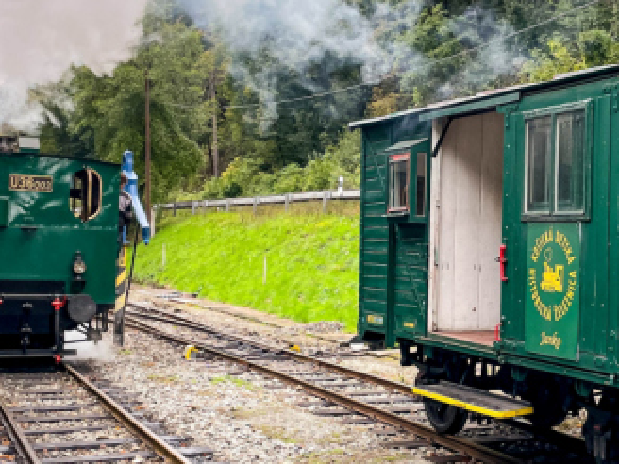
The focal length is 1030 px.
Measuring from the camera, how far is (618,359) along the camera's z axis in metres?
6.93

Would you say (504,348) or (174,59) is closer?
(504,348)

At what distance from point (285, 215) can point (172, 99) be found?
41.1 ft

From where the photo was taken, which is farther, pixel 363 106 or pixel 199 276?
pixel 363 106

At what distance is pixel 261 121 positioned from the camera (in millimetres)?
48530

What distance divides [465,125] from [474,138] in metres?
0.18

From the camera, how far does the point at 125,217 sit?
1613 centimetres

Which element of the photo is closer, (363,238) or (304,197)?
(363,238)

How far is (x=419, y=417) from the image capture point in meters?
11.2

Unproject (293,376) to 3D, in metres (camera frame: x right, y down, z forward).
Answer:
(-0.21, 2.00, 14.38)

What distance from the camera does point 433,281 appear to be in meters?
9.75

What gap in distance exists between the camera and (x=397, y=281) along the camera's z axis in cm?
1061

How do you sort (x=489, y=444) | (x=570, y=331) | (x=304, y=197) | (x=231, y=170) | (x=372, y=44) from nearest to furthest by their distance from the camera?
1. (x=570, y=331)
2. (x=489, y=444)
3. (x=304, y=197)
4. (x=372, y=44)
5. (x=231, y=170)

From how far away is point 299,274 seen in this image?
26.7m

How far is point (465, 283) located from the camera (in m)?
10.1

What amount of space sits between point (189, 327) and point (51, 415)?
31.7ft

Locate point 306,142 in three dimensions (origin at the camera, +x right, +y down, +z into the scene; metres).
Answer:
(-0.08, -4.08, 46.90)

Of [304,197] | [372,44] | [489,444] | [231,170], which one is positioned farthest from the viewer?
[231,170]

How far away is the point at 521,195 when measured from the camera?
8252 mm

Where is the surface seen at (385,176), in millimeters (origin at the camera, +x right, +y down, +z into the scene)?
(818, -592, 10877)

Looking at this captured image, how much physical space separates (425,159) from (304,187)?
2967cm

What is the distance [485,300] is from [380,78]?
29.8 meters

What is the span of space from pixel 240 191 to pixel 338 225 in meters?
19.6
